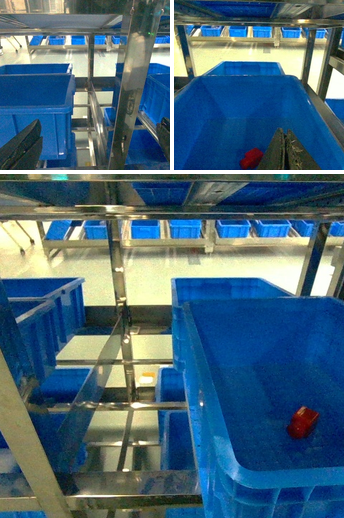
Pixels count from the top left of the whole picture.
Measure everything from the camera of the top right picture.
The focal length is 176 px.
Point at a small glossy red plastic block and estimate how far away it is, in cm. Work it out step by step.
Location: (252, 158)
Edges: (244, 169), (258, 149)
Size in pixels = sqrt((258 - 244)^2 + (169 - 149)^2) = 24 px
Actual size: about 5.9 cm
Depth = focal length * actual size / size in pixels = 176 * 5.9 / 24 = 43.3 cm
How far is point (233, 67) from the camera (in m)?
0.987
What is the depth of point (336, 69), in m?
0.823
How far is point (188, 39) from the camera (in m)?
0.897
